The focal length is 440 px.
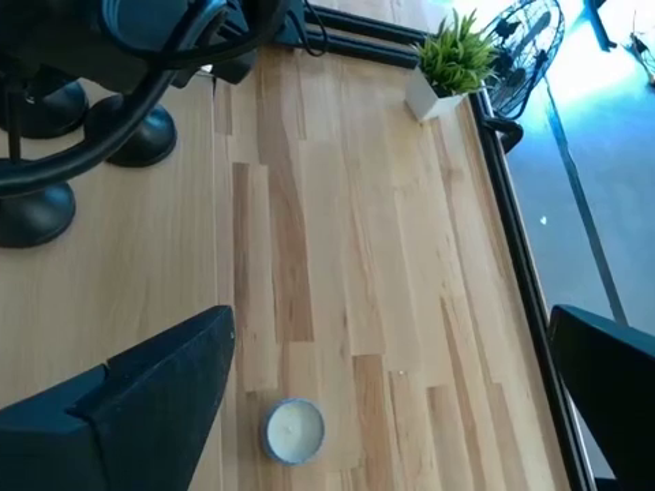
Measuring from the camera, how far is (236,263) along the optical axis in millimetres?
521

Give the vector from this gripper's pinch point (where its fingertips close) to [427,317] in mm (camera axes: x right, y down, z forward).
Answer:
(114, 75, 462)

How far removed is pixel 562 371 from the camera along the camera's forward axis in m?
0.097

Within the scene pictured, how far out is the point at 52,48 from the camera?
21.4 centimetres

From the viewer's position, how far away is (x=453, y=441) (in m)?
0.516

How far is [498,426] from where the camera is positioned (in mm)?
540

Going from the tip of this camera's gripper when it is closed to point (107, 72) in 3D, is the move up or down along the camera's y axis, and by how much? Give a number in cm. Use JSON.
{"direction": "up", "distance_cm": 10.4}

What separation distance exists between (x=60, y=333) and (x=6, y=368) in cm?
3.5

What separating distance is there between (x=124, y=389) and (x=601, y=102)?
3.038m

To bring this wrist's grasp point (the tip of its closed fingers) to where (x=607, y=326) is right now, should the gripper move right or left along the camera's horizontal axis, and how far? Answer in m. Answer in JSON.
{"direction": "right", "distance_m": 0.039}

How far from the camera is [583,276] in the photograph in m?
1.895

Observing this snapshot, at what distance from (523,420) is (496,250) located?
24.1 centimetres

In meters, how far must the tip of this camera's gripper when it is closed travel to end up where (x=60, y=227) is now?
0.303

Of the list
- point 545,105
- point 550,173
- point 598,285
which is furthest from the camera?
point 545,105

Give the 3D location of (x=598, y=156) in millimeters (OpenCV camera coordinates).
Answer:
(1467, -484, 2269)

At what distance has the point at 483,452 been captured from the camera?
52.1cm

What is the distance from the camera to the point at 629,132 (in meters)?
2.452

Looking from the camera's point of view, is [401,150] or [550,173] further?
[550,173]

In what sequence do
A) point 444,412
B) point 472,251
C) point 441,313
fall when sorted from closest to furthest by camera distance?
point 444,412 < point 441,313 < point 472,251

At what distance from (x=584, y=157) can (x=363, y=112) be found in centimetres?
204.5

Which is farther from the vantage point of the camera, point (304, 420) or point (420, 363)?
point (420, 363)

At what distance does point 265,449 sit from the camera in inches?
17.78

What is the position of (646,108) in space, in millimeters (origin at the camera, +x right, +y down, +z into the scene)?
(2007, -864, 2607)

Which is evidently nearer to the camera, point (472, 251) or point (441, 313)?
point (441, 313)

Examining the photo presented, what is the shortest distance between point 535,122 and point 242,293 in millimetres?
2173

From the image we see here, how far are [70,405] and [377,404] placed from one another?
1.580 ft

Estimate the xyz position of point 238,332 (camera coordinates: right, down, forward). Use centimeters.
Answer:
(-9.6, 9.5, 49.1)
